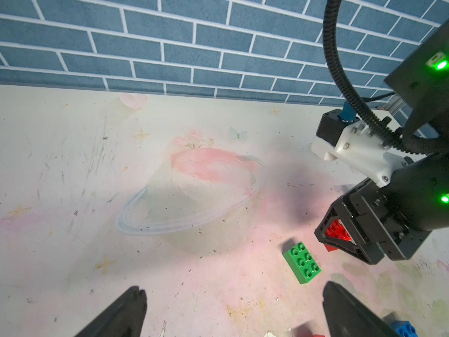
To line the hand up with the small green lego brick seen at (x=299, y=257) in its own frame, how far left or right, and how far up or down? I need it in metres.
right by 0.097 / down by 0.135
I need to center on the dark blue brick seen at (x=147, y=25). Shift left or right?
left
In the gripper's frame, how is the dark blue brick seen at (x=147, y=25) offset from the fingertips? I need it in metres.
left by 0.155 / up by 0.168 / forward by 0.359
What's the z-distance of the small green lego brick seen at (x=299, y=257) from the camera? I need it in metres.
0.281
